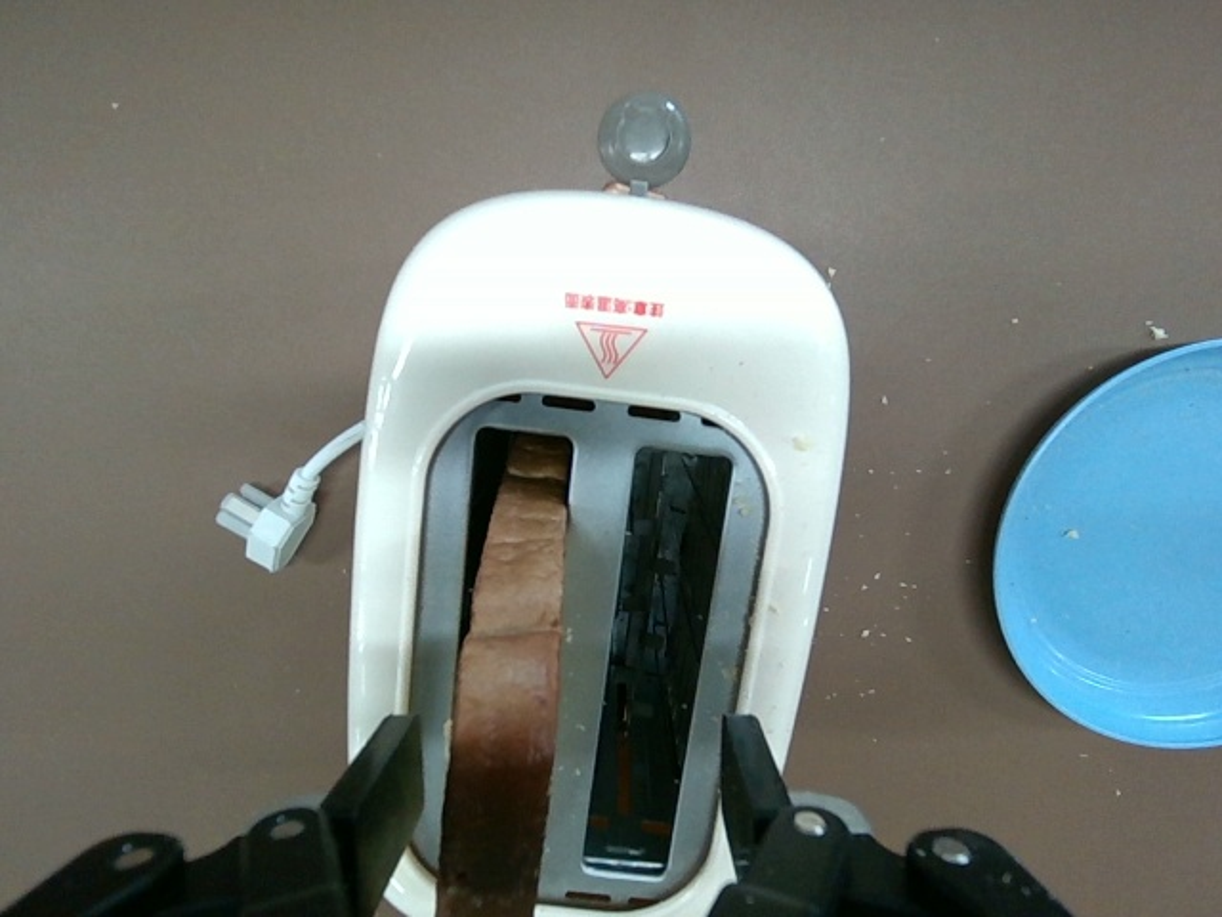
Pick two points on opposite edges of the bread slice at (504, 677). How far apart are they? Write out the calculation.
Actual size ≈ 1.9 cm
Opposite edges: (458, 673), (560, 683)
Size in the image = sqrt((560 - 458)^2 + (683 - 673)^2) = 102 px
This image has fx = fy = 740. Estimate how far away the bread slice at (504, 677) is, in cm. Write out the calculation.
Distance = focal length * actual size / size in the image = 740 * 1.9 / 102 = 13.8 cm
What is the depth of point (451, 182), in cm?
32.3
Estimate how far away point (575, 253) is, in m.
0.176
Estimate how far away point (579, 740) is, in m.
0.207
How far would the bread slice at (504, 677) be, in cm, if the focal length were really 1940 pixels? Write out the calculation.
Distance = focal length * actual size / size in the image = 1940 * 1.9 / 102 = 36.1 cm
